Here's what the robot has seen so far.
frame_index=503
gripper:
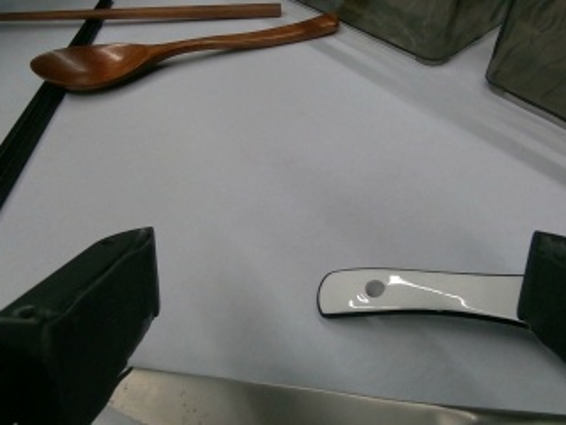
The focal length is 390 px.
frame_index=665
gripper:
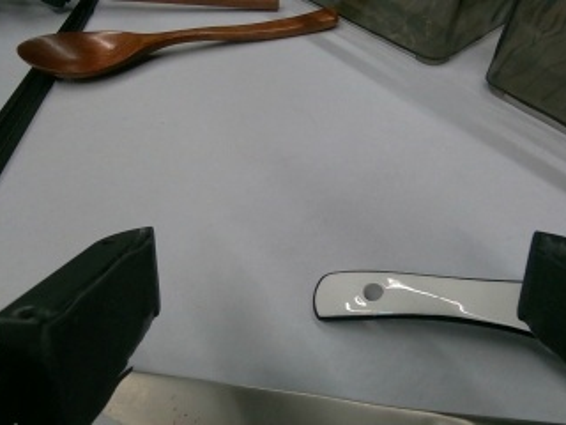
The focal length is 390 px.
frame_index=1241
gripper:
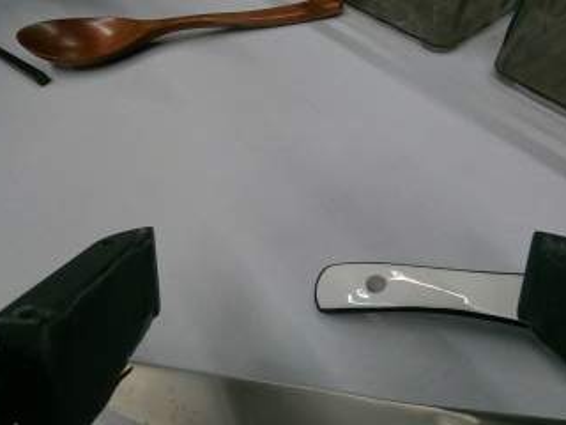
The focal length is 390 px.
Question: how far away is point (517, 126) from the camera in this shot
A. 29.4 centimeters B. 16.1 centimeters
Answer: B

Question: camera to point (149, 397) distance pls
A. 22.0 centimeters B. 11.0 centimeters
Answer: B

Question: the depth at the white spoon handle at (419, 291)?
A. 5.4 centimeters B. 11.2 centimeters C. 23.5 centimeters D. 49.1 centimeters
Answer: B

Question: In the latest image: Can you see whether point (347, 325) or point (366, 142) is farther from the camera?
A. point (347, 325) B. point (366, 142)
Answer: B

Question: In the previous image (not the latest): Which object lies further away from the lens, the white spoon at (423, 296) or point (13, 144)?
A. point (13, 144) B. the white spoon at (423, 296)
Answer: A

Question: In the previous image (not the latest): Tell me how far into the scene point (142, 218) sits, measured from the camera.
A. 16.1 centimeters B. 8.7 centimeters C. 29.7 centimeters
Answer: A

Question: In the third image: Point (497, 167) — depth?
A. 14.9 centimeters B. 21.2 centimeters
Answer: A

